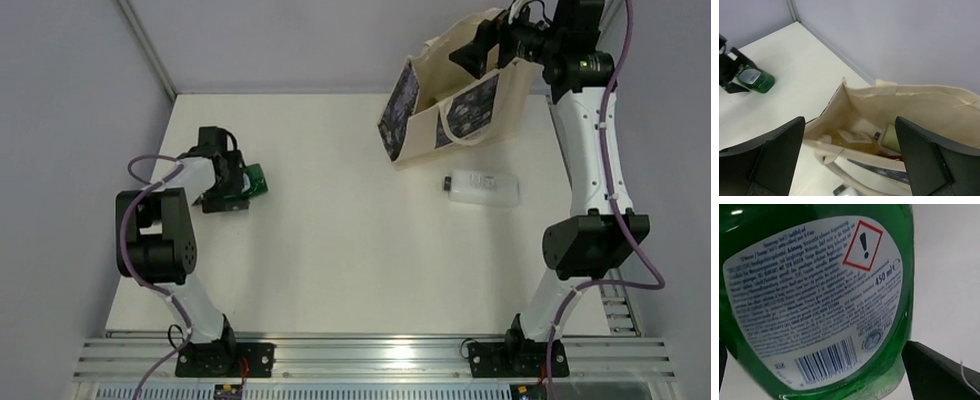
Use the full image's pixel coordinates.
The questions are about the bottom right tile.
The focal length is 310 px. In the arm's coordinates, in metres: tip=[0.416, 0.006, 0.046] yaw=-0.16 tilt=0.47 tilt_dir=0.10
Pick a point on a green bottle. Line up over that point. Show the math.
Green bottle: at (803, 214)
Going straight down, the gripper lands at: (816, 350)
Gap right in the picture ≈ -0.007 m
Gap up in the picture ≈ 0.074 m
Picture right, in the arm's axes = (cos(yaw), sin(yaw)) = (cos(-0.16), sin(-0.16)) = (0.987, -0.159)
Picture up, in the arm's axes = (-sin(yaw), cos(yaw)) = (0.159, 0.987)
Move = gap right × picture right + gap up × picture up = -0.007 × (0.987, -0.159) + 0.074 × (0.159, 0.987) = (0.005, 0.074) m
Goal = tip + move = (0.416, 0.006) + (0.005, 0.074) = (0.421, 0.080) m
Distance to move = √(0.005² + 0.074²) = 0.074 m
Already lined up (within 0.02 m)? 0.074 ≥ 0.02, so no
